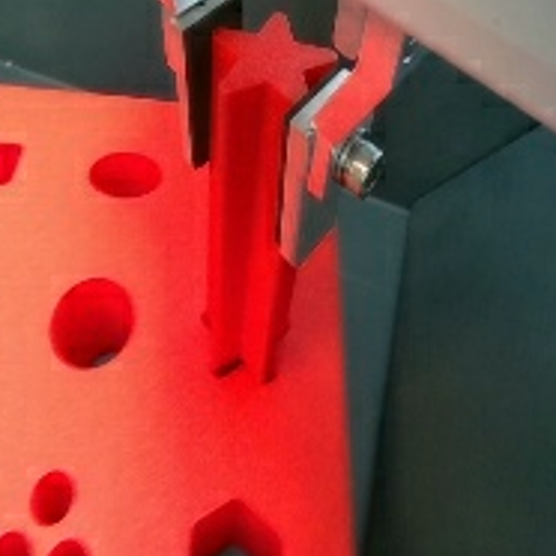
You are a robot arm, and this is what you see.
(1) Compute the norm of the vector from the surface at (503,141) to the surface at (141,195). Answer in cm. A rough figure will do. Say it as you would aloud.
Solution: Twenty-one centimetres
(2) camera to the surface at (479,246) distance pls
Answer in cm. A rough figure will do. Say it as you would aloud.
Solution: Twenty-six centimetres
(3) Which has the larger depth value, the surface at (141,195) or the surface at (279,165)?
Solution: The surface at (141,195)
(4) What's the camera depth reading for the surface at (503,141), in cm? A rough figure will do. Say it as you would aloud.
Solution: Twenty-eight centimetres
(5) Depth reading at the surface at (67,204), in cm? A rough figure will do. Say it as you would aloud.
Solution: Twenty-two centimetres
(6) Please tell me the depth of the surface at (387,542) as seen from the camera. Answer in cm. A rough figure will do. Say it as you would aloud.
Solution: Twenty-one centimetres
